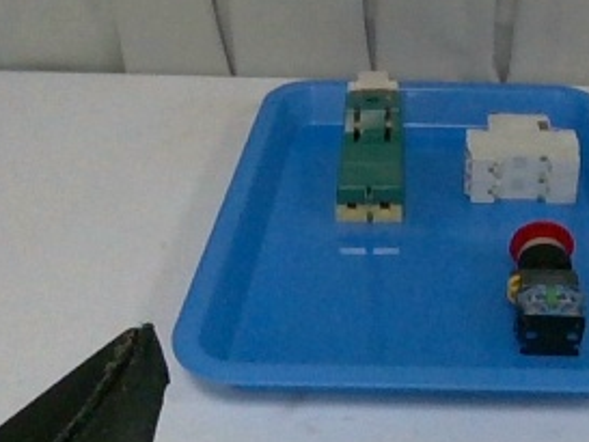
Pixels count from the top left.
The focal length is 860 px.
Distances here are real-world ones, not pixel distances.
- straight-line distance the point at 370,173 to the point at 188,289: 14.9 cm
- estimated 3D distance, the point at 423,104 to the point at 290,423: 31.5 cm
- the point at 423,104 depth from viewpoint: 67.0 cm
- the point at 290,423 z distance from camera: 44.4 cm
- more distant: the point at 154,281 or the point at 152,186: the point at 152,186
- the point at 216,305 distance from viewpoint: 49.0 cm
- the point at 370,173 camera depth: 56.9 cm
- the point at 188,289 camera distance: 49.1 cm
